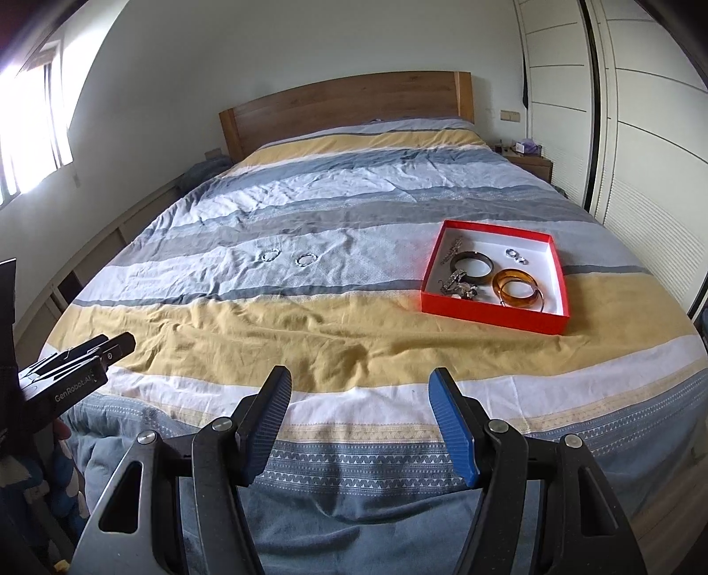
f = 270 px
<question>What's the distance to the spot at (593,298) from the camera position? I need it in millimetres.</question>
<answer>approximately 312 mm</answer>
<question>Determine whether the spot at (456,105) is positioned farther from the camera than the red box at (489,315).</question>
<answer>yes</answer>
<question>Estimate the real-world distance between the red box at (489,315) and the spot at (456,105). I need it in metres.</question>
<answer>approximately 1.887 m</answer>
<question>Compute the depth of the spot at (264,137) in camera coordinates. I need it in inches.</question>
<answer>approximately 67.0 in</answer>
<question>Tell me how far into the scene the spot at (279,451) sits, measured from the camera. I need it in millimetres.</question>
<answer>approximately 231 mm</answer>
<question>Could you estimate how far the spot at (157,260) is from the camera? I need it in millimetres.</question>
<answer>approximately 650 mm</answer>
